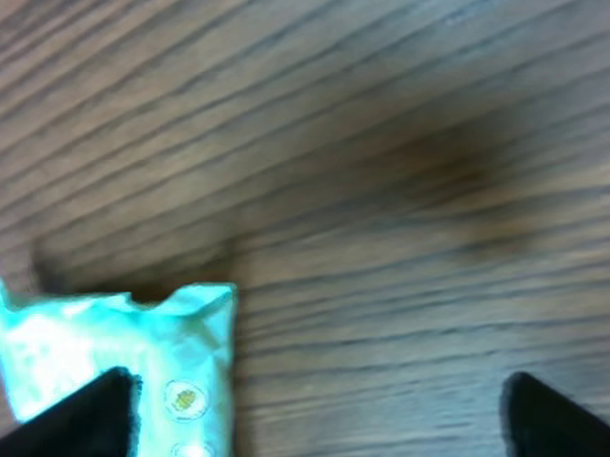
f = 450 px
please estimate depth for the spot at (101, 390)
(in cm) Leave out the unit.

8.1

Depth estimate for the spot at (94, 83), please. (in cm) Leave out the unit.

13.5

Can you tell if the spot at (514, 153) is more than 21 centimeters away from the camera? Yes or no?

No

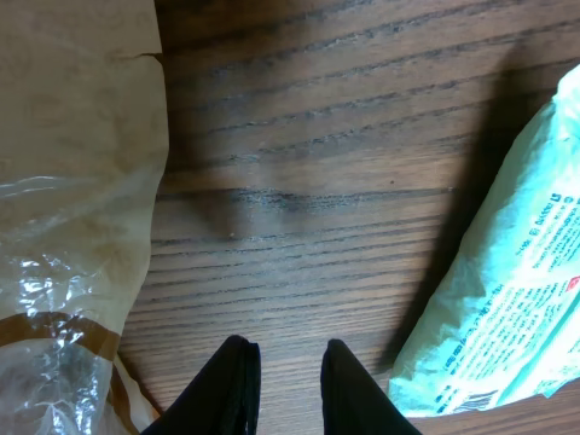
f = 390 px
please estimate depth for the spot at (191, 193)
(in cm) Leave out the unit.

9.2

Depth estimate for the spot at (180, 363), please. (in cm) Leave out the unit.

13.5

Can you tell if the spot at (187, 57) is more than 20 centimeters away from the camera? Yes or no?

No

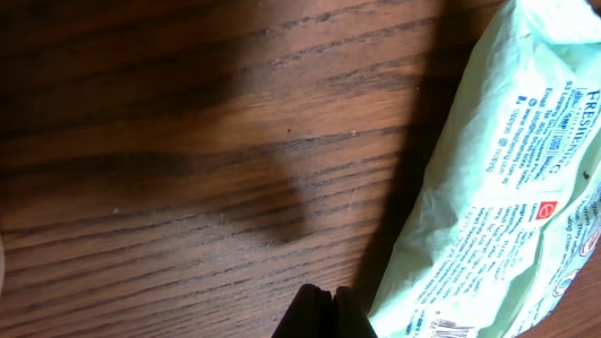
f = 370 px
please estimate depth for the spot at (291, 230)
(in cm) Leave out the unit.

10.0

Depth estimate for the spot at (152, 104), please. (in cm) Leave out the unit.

7.4

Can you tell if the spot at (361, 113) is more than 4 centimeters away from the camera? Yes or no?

Yes

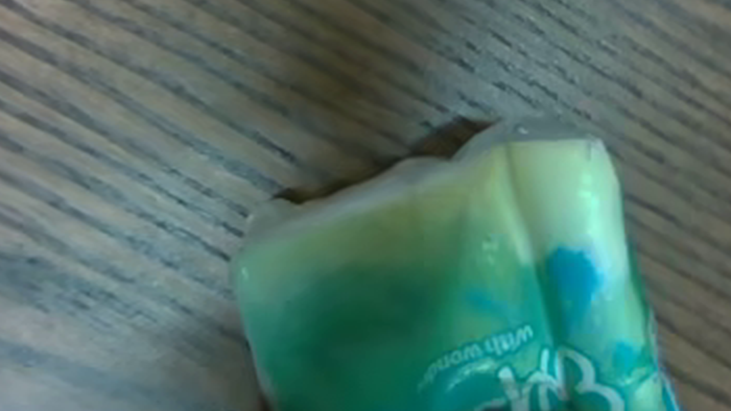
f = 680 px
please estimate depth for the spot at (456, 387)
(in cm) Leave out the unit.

8.1

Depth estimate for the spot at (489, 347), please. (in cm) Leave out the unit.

8.1

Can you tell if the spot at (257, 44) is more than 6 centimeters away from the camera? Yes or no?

Yes

